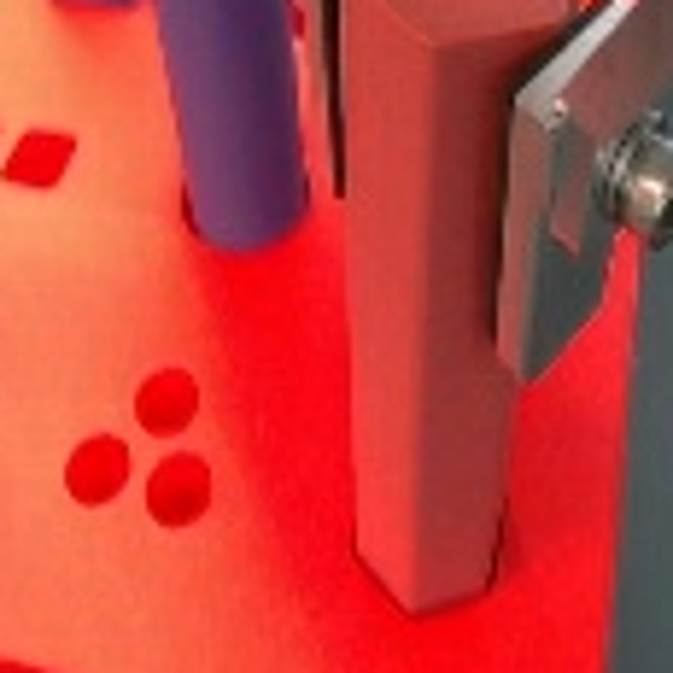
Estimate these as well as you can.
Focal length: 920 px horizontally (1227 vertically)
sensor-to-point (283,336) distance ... 0.23 m
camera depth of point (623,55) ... 0.11 m
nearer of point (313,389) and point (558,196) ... Point (558,196)
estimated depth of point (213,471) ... 0.21 m
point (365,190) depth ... 0.14 m
